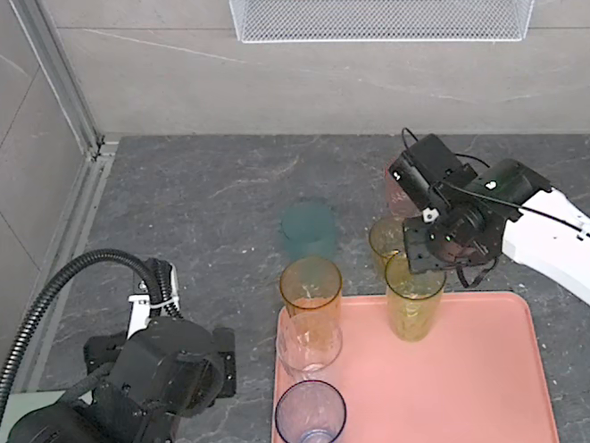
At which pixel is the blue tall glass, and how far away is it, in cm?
(312, 420), 79.5 cm
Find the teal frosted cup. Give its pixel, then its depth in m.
(300, 223), 0.977 m
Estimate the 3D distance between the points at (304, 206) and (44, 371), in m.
0.469
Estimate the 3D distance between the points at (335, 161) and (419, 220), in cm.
45.8
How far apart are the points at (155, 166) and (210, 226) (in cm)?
18.3
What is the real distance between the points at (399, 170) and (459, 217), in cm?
11.0
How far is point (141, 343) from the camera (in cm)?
48.9
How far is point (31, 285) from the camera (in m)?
1.093
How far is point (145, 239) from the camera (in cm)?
109.2
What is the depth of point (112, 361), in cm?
60.5
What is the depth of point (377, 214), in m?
1.124
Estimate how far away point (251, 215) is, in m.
1.120
